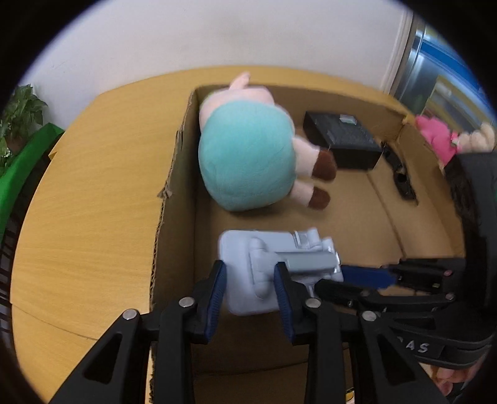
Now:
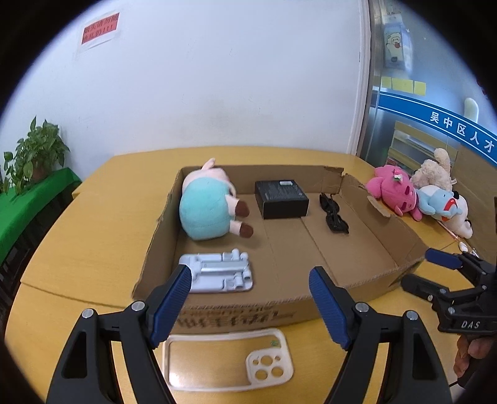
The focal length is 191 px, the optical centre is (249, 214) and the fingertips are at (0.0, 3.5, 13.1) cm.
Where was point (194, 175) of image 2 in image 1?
[219, 97]
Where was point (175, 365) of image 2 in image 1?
out of view
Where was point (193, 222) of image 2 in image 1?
[229, 185]
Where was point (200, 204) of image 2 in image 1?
[245, 153]
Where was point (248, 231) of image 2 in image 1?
[324, 201]
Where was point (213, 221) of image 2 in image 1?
[268, 183]
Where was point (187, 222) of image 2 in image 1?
[218, 184]
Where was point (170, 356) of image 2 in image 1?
out of view
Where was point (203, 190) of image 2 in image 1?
[248, 126]
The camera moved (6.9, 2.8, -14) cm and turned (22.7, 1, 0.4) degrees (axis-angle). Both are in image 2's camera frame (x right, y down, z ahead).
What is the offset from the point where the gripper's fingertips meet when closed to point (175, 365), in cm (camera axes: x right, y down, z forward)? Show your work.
Match in image 1: out of view, so can't triangulate
Depth ~ 15.8 cm
Right of the camera ~ -8.6 cm
Down from the camera ~ 17.6 cm
From the fingertips = (right, down, depth) - fingertips = (-8.6, 17.6, 15.8) - (0.0, 3.5, 13.1) = (-8.6, 14.1, 2.7) cm
Between the fingers? no
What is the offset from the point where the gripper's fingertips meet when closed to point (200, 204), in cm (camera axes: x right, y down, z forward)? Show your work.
Match in image 1: (245, 153)
Lens distortion: small
Corrected for the turn = (245, 153) rotated by (-22.7, -1, -0.4) degrees = (242, 231)
Parallax in x = 242 - 200 = 42 px
Pixels from centre = 242 - 249 = -7 px
Depth = (focal length * move right - pixels from centre * move ahead) / parallax = (191 * 6.9 - (-7) * (-14)) / 42 = (1317.9 - 98) / 42 = 1219.9 / 42 = 29.0 cm
Right of the camera = (x - centre x) * depth / focal length = (200 - 249) * 29.0 / 191 = -7.4 cm
Down from the camera = (y - centre y) * depth / focal length = (204 - 214) * 29.0 / 191 = -1.5 cm
From the fingertips = (right, down, depth) - fingertips = (-7.4, -1.5, 29.0) - (0.0, 3.5, 13.1) = (-7.4, -5.0, 15.9) cm
Between the fingers? no
